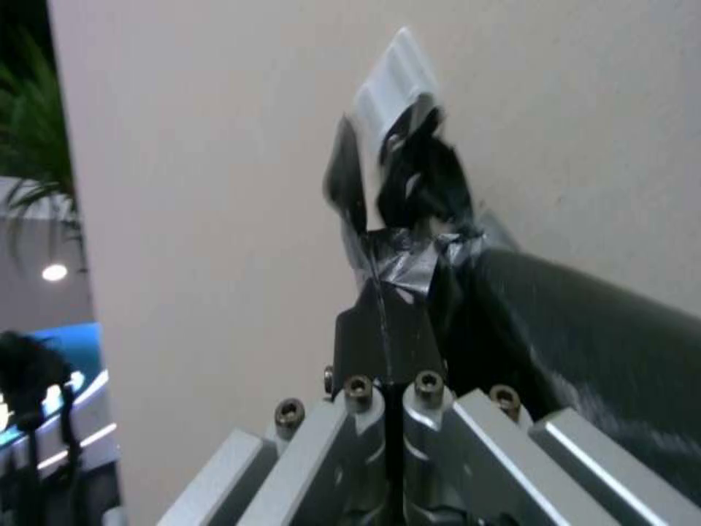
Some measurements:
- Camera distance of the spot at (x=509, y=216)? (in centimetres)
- Approximately 15.3 cm
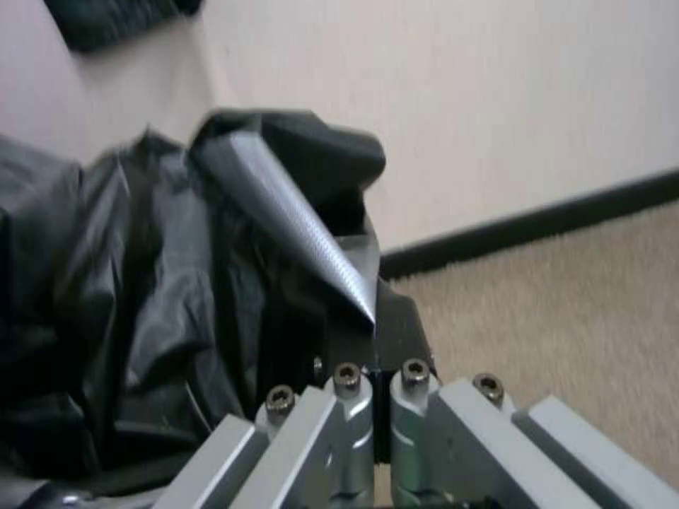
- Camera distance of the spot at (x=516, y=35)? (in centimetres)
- Approximately 49.6 cm
